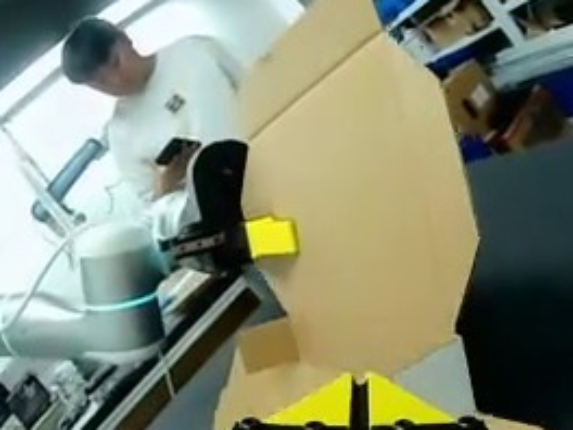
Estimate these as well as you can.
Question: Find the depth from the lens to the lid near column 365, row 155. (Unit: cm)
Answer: About 22.3 centimetres from the camera.

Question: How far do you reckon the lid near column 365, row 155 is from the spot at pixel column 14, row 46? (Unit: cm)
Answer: 343.6 centimetres

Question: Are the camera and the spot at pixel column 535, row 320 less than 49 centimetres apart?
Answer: yes

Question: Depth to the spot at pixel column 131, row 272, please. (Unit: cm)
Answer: That's 47.7 centimetres.

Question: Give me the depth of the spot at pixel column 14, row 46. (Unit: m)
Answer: 2.727 metres.

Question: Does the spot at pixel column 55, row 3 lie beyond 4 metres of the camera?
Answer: no

